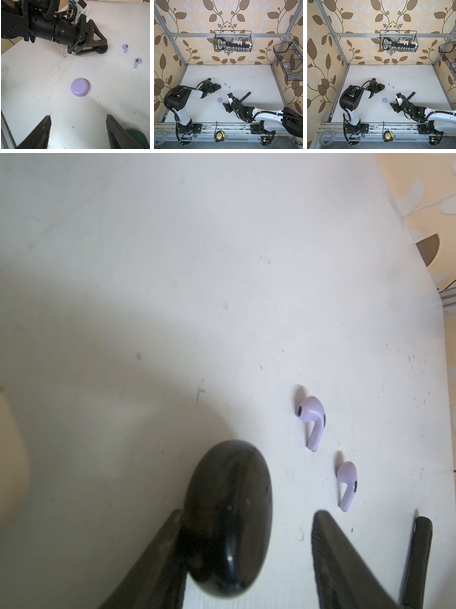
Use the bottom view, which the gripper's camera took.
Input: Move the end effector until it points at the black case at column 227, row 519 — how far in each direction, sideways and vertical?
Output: Left by 0.7 cm / up by 1.5 cm.
